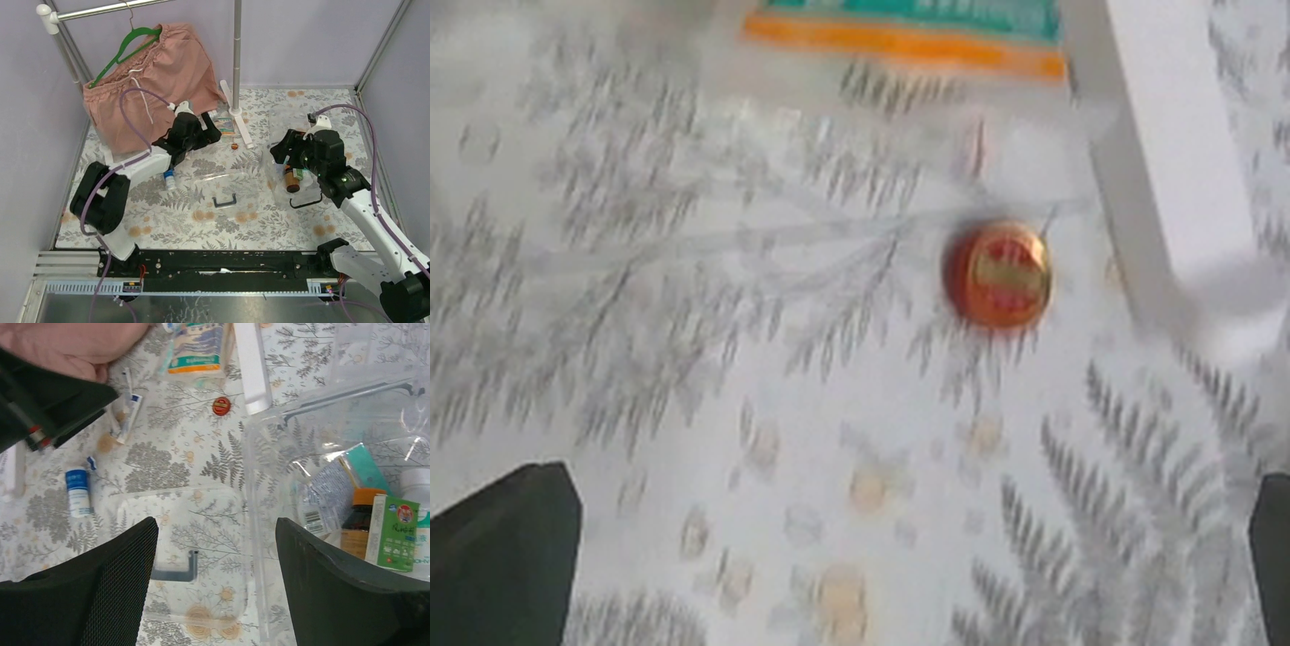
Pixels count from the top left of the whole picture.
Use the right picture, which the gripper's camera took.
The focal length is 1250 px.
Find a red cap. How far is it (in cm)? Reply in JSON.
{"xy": [998, 270], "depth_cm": 28.7}
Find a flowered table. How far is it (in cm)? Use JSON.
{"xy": [662, 363], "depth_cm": 25.0}
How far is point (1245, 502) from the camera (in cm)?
33.6
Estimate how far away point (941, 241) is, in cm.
28.6
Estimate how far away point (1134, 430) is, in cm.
31.6
